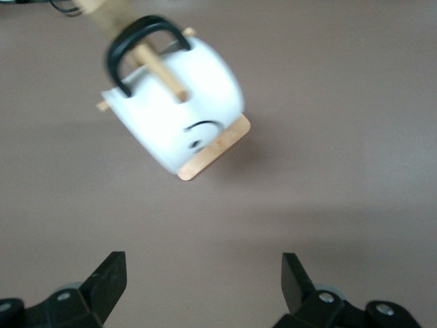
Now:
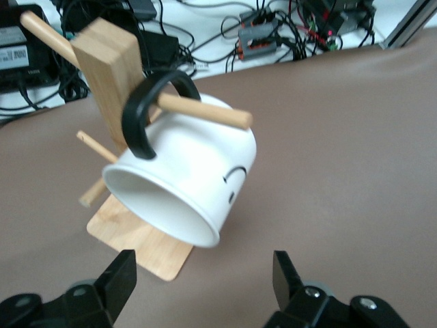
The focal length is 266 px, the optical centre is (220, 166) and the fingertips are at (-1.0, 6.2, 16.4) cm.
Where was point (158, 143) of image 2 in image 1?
[137, 84]
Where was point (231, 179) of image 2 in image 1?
[193, 130]
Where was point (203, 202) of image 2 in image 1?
[163, 147]
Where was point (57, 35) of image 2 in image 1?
out of view
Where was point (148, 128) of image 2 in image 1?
[135, 70]
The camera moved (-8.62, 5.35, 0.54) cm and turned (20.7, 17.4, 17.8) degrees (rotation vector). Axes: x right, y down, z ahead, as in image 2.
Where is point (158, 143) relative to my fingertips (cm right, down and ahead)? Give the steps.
Same point in image 1: (137, 84)
Lens distortion: small
With the camera's turn undone = (137, 84) rotated by (-20.7, -17.4, -17.8) degrees = (31, 223)
Shift in x = 31 - 158 = -127 px
Pixels from centre = 31 - 220 = -189 px
Depth = (focal length * move right - pixels from centre * move ahead) / shift = (266 * (-8.62) - (-189) * 0.54) / (-127) = (-2292.92 - (-102.06)) / (-127) = -2190.86 / (-127) = 17.3 cm
Right of the camera = (x - centre x) * depth / focal length = (158 - 220) * 17.3 / 266 = -4.0 cm
Down from the camera = (y - centre y) * depth / focal length = (143 - 166) * 17.3 / 266 = -1.5 cm
Offset = (right, down, depth) - fingertips = (-4.0, -1.5, 17.3) - (-1.0, 6.2, 16.4) = (-3.0, -7.7, 0.9) cm
Between the fingers? no
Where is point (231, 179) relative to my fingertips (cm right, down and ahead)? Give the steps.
Same point in image 1: (193, 130)
Lens distortion: small
With the camera's turn undone = (193, 130) rotated by (-20.7, -17.4, -17.8) degrees = (110, 253)
Shift in x = 110 - 231 = -121 px
Pixels from centre = 110 - 220 = -110 px
Depth = (focal length * move right - pixels from centre * move ahead) / shift = (266 * (-8.62) - (-110) * 0.54) / (-121) = (-2292.92 - (-59.4)) / (-121) = -2233.52 / (-121) = 18.5 cm
Right of the camera = (x - centre x) * depth / focal length = (231 - 220) * 18.5 / 266 = 0.8 cm
Down from the camera = (y - centre y) * depth / focal length = (179 - 166) * 18.5 / 266 = 0.9 cm
Offset = (right, down, depth) - fingertips = (0.8, 0.9, 18.5) - (-1.0, 6.2, 16.4) = (1.8, -5.3, 2.1) cm
Between the fingers? no
